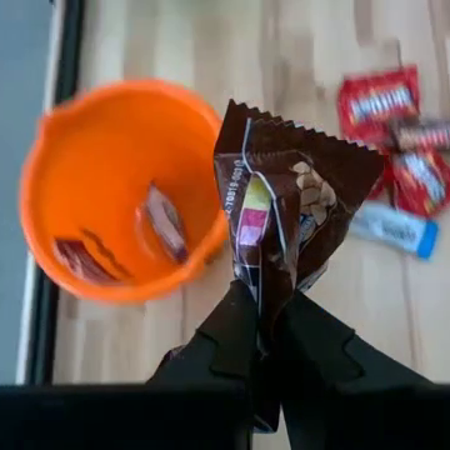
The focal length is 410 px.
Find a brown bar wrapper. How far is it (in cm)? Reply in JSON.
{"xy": [296, 176], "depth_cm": 9.4}
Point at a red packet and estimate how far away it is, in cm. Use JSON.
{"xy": [430, 185], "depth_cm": 36.5}
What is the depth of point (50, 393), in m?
0.035
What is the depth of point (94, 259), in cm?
34.6
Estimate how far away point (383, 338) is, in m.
0.366
